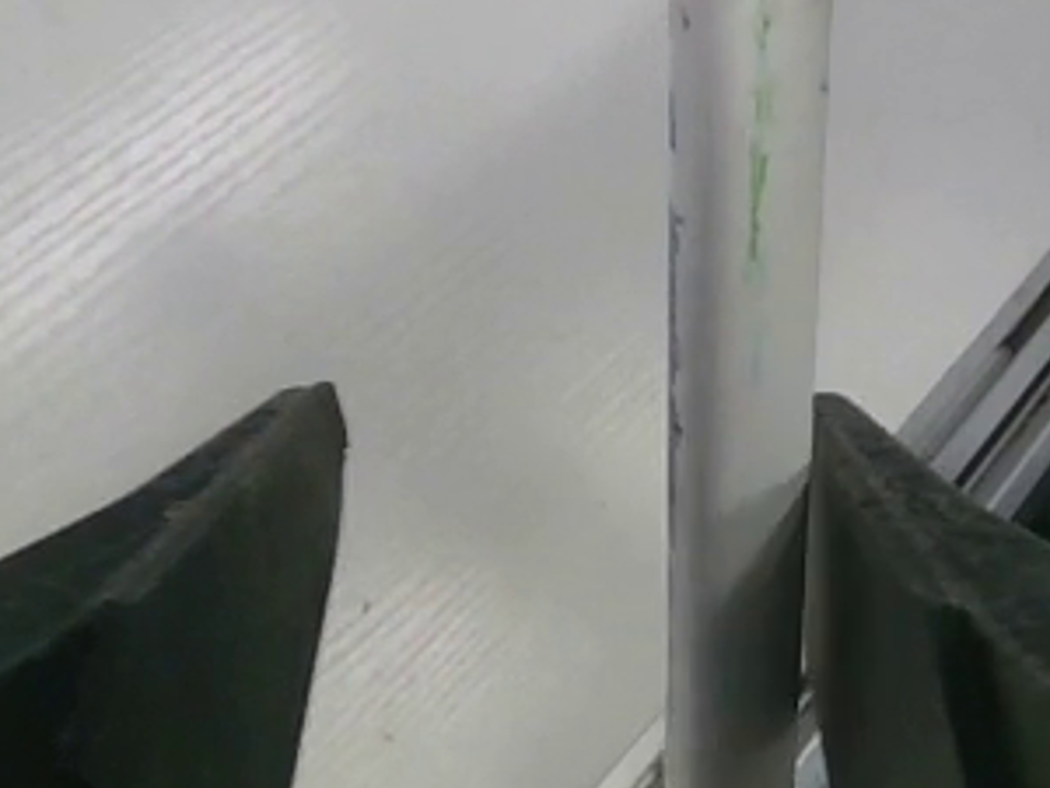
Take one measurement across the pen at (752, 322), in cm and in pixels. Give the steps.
Actual size ≈ 1.2 cm
Edges: (671, 321), (818, 323)
Size in the image = sqrt((818 - 671)^2 + (323 - 321)^2) = 147 px
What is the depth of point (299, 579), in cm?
13.3
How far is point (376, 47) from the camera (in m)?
0.377
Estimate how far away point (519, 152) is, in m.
0.390
